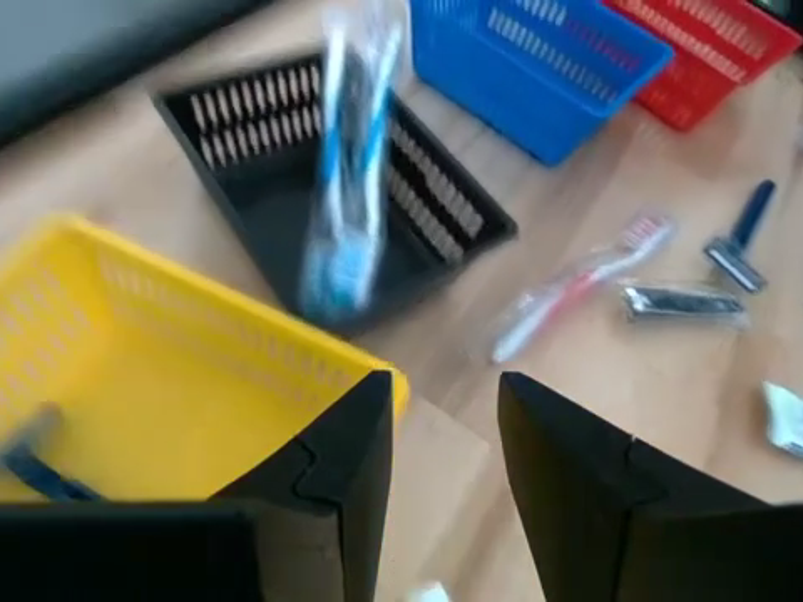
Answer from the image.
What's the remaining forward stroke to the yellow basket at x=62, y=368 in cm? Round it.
11 cm.
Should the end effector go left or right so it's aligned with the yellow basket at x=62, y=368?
Left.
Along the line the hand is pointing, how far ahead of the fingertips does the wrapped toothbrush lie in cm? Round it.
18 cm.
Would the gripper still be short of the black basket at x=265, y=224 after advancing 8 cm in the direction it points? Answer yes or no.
Yes.
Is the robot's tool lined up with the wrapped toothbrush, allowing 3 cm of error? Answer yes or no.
No.
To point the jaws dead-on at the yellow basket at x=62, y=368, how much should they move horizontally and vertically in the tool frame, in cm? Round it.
Left by 15 cm / down by 5 cm.
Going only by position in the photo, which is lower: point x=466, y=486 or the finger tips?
Point x=466, y=486.
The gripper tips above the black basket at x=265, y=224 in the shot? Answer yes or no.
No.
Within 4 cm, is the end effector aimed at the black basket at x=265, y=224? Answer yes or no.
No.
